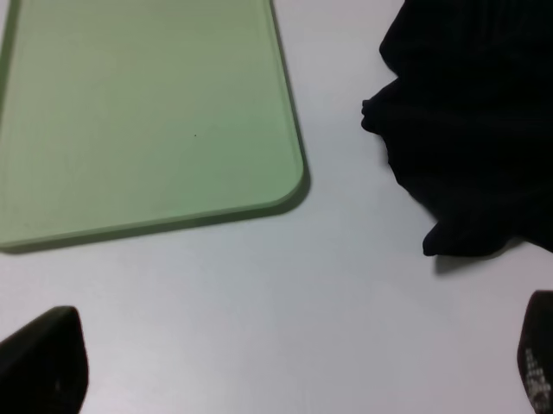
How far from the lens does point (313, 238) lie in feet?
1.299

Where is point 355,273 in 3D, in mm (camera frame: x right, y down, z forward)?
(58, 50, 379)

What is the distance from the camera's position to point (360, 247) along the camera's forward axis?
1.279 ft

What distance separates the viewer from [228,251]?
0.394 metres

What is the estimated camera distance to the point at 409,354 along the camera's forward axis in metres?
0.348

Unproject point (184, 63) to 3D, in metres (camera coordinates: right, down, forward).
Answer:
(-0.084, -0.130, 0.488)

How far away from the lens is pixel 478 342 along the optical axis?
0.350 metres

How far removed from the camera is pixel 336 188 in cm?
41.7

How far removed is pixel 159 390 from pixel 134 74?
28.2 centimetres

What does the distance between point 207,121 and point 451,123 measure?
199mm

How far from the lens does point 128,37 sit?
50.8 cm

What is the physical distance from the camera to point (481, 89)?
449mm

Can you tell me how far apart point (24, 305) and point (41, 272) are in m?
0.026

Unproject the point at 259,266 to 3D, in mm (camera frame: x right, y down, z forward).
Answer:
(-12, 46, 386)

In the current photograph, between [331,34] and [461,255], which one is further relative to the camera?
[331,34]

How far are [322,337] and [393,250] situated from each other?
84mm

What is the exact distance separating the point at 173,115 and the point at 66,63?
126 mm

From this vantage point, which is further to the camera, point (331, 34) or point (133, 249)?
point (331, 34)

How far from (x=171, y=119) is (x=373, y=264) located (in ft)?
0.696

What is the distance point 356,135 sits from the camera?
1.453 ft
